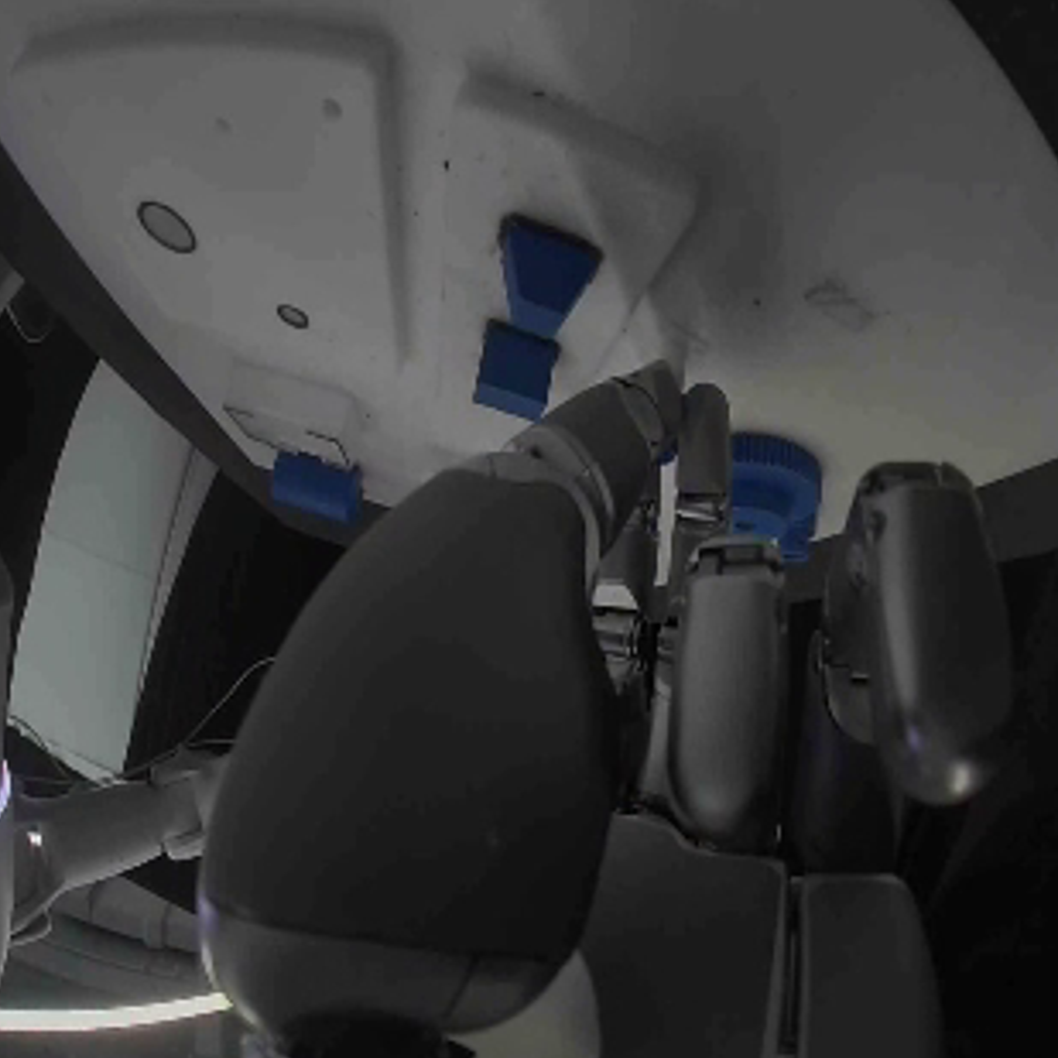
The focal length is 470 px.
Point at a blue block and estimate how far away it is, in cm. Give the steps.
Pixel: (515, 378)
Edges: (482, 364), (549, 378)
Size in pixels = √((549 − 482)² + (378 − 364)²) = 68 px
Real size ≈ 1.8 cm
Distance from the camera = focal length × real size / size in pixels = 470 × 1.8 / 68 = 12.4 cm
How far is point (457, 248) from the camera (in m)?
0.100
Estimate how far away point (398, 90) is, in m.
0.070
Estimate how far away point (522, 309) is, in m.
0.091
